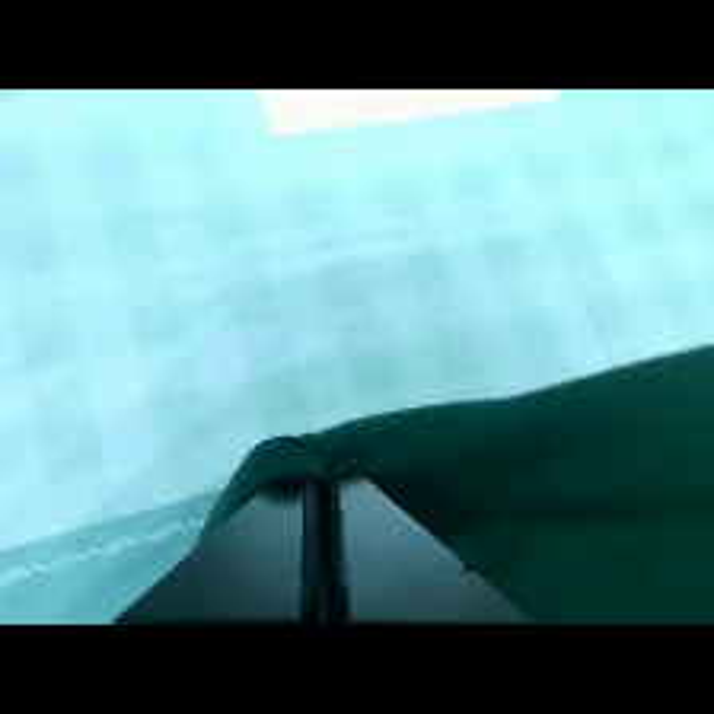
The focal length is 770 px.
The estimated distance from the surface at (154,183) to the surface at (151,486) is 25cm.
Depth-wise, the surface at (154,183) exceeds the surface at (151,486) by 8cm.
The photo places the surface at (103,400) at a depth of 56cm.
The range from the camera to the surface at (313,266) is 64cm.
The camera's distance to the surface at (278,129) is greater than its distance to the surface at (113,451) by 13cm.
